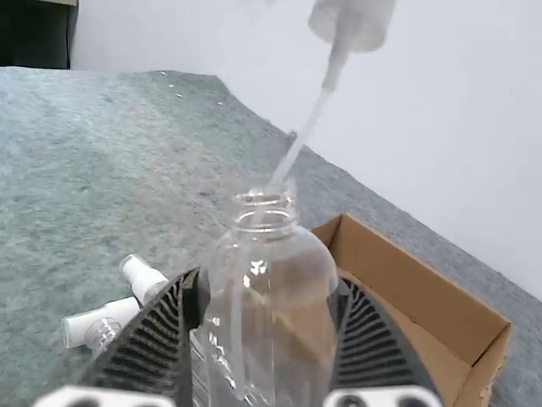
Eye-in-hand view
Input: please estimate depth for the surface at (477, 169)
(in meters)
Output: 0.448 m.
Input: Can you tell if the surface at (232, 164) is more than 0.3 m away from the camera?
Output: Yep.
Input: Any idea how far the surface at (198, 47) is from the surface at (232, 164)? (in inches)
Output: 14.6 in.
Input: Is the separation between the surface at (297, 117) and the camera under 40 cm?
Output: Nope.
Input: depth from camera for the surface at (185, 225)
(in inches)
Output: 14.1 in.
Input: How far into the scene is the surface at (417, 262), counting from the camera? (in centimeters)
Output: 31.8 cm.
